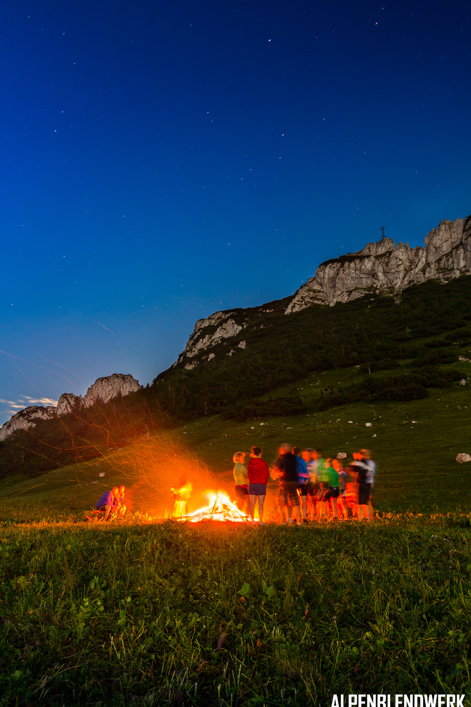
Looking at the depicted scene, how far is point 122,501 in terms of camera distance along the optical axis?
15474 mm

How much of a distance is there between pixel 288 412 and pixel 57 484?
3439 centimetres

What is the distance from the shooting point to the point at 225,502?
12952 millimetres

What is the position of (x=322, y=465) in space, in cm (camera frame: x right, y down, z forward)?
(349, 451, 1302)

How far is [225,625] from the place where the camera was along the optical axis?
4.06 meters

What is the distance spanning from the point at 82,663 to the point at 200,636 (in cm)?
129

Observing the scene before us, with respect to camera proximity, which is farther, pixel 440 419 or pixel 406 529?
pixel 440 419

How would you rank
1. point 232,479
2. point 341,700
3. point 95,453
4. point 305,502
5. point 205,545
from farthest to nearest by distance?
point 95,453, point 232,479, point 305,502, point 205,545, point 341,700

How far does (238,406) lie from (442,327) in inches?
1993

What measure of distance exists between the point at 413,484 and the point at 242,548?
17.4 metres

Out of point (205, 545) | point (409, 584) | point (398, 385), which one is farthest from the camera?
point (398, 385)

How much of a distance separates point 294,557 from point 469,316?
8845 centimetres

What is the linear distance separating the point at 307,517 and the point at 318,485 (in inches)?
77.8

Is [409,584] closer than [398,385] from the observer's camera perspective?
Yes

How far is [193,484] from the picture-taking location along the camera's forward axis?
23906 millimetres

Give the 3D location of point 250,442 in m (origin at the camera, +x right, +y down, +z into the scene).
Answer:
(1.86, 10.95, 39.86)

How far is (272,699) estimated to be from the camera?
3.04 metres

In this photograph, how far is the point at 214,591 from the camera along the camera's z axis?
479 cm

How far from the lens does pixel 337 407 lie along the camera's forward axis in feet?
151

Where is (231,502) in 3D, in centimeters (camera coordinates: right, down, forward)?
(-15, 657, 1431)

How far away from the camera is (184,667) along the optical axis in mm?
3443

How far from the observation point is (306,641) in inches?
146

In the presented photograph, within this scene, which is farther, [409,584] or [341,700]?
[409,584]
